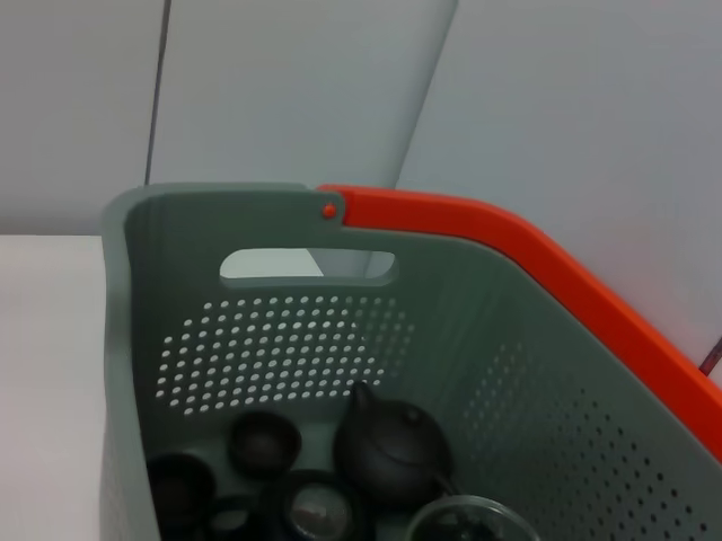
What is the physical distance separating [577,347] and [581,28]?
0.702ft

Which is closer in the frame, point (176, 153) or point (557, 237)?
point (557, 237)

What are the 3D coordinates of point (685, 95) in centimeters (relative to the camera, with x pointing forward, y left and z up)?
(37.2, -17.1, 9.7)

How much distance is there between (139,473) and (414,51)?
19.33 inches

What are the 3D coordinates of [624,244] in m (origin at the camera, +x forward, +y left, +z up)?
(0.402, -0.150, 0.018)

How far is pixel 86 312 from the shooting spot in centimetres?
52.3

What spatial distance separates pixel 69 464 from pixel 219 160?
30.9 cm

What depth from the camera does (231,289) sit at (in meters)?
0.390

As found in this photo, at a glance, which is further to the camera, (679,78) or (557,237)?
(557,237)

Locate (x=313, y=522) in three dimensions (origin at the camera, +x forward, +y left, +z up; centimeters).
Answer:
(39.0, 3.1, -14.1)

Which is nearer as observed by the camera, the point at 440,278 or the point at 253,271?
the point at 440,278

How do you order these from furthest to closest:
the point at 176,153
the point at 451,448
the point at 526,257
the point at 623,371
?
the point at 176,153
the point at 451,448
the point at 526,257
the point at 623,371

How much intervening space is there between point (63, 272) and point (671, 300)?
1.468 feet

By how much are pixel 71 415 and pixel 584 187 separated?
358 mm

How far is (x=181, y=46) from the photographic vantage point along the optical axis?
1.810 feet

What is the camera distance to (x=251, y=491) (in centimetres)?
42.9

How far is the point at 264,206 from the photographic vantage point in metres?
0.364

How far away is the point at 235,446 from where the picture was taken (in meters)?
0.435

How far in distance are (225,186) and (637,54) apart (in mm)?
253

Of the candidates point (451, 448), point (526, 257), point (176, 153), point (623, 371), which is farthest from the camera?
point (176, 153)

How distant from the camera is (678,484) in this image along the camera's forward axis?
1.115 ft

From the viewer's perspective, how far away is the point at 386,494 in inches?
16.84

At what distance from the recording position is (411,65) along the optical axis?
63.8cm
